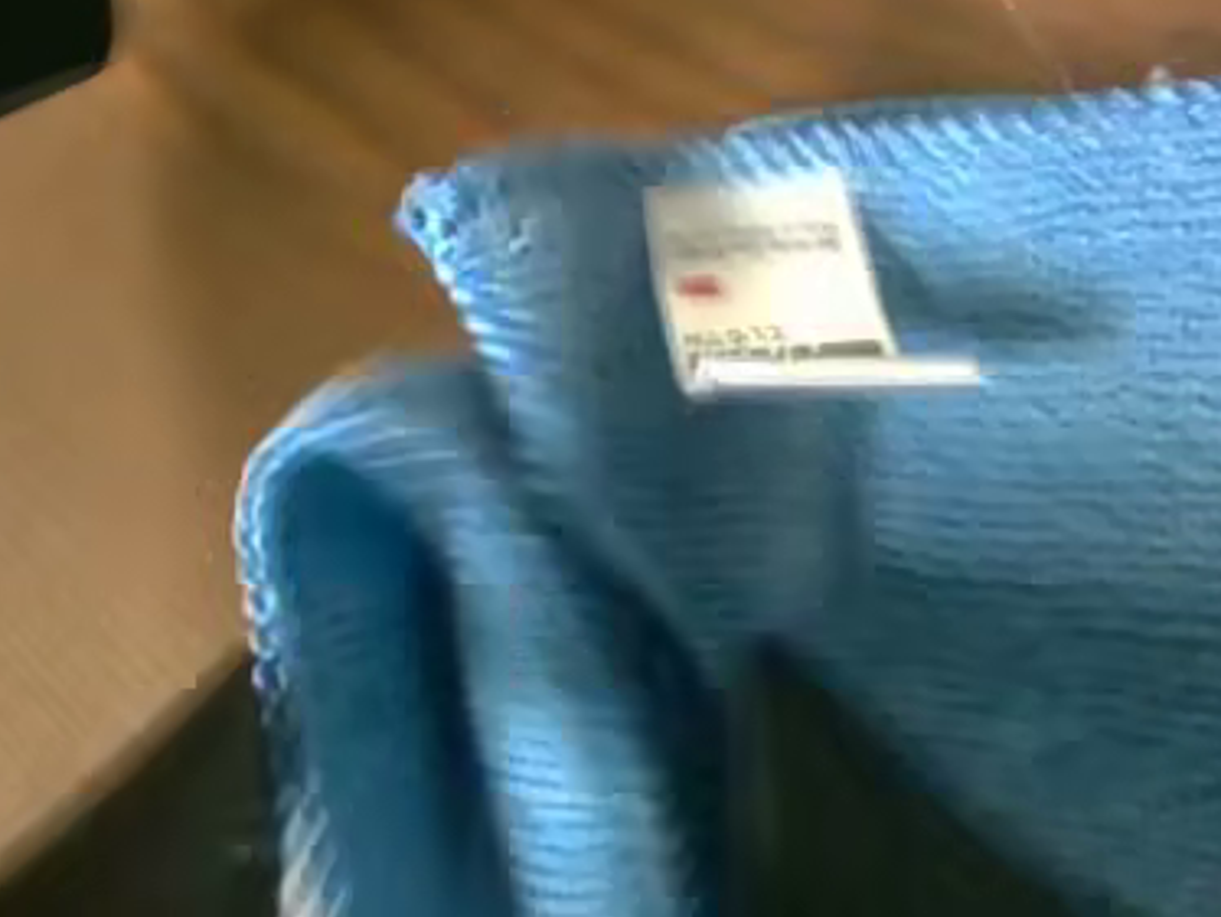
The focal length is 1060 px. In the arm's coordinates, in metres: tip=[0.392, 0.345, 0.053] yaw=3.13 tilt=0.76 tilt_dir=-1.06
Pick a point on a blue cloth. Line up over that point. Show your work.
Blue cloth: pixel (1157, 569)
Spot straight below the gripper: (589, 691)
Offset right in the picture ~ 0.058 m
Offset up in the picture ~ 0.013 m
Picture right, in the arm's axes = (cos(yaw), sin(yaw)) = (cos(3.13), sin(3.13)) = (-1.000, 0.012)
Picture up, in the arm's axes = (-sin(yaw), cos(yaw)) = (-0.012, -1.000)
Move = offset right * picture right + offset up * picture up = 0.058 * (-1.000, 0.012) + 0.013 * (-0.012, -1.000) = (-0.058, -0.012) m
Goal = tip + move = (0.392, 0.345) + (-0.058, -0.012) = (0.334, 0.333) m
Length of the move = sqrt((-0.058)**2 + (-0.012)**2) = 0.059 m
Lined up before the move (within 0.02 m)? 0.059 >= 0.02, so no
